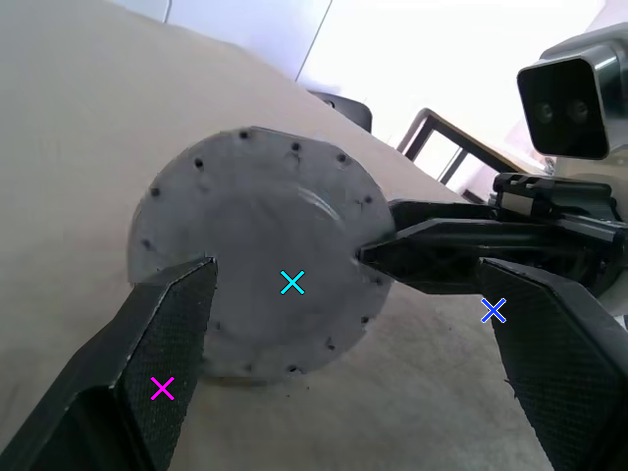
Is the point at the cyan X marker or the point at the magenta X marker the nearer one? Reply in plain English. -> The point at the magenta X marker is nearer the lens.
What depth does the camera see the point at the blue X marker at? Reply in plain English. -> 9.6 cm from the camera.
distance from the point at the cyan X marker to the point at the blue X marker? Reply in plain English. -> Somewhere around 6.7 cm.
